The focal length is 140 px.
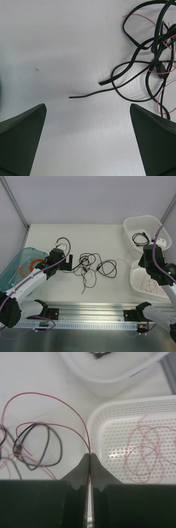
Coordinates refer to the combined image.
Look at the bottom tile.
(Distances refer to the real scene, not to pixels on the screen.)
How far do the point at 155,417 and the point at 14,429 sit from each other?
435 millimetres

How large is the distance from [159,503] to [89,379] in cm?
30.2

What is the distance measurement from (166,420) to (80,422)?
0.828 ft

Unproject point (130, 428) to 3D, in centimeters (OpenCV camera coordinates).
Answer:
(12.7, -3.5, 42.0)

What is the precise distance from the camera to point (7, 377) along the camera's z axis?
48.5cm

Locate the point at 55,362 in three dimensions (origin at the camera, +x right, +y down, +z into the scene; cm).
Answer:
(-10.6, -25.5, 47.4)

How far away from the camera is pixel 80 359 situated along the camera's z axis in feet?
1.535

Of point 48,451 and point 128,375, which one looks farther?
point 48,451

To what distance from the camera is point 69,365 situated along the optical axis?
0.308 metres

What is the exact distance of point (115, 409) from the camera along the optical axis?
0.373m

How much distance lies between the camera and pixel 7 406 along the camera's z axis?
0.471 metres

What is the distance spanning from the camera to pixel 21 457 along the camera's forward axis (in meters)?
0.444

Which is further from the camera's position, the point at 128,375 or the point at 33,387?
the point at 33,387

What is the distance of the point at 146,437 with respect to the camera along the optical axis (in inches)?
16.22

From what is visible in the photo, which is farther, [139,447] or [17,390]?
[17,390]

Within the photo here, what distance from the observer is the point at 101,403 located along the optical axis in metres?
0.439

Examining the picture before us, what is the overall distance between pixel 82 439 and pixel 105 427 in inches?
2.98
